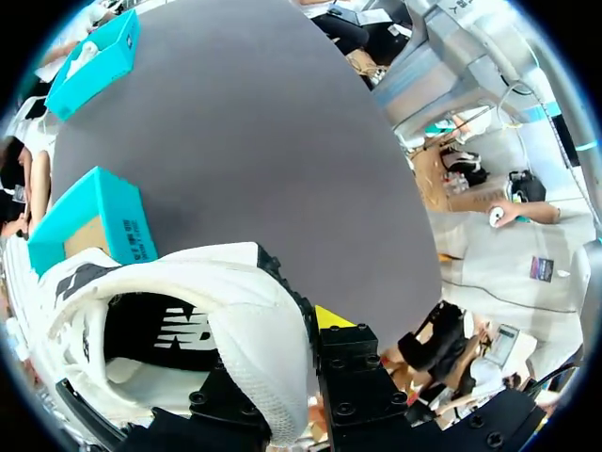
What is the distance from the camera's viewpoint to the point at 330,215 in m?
0.40

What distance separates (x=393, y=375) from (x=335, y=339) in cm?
159.0

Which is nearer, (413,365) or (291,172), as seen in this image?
(291,172)

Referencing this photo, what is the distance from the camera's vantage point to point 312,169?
395 mm

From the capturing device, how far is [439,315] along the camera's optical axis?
1070 millimetres

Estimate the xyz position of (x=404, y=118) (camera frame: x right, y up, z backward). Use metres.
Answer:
(0.482, 0.513, -0.711)

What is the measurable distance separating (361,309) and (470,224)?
58.3cm

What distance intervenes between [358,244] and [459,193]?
1863 mm

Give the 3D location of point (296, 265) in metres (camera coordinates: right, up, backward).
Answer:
(-0.005, -0.066, -0.376)

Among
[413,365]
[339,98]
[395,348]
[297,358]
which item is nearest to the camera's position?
[297,358]

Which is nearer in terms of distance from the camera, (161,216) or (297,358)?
(297,358)

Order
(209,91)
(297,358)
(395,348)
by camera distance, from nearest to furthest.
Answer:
(297,358)
(209,91)
(395,348)

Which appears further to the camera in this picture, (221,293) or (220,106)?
(220,106)

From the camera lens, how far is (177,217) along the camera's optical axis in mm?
316

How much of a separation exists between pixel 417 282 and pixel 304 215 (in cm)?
36.9

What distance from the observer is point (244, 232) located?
0.35m

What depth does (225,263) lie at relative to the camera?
0.10m

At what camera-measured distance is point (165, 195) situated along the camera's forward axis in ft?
1.01

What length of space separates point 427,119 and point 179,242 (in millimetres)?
991

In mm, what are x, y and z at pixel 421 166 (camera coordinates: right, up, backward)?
(1136, 596, -1527)

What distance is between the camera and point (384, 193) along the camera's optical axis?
0.45 metres

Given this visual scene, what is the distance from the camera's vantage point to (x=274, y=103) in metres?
0.38

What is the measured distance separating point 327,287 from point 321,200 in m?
0.18
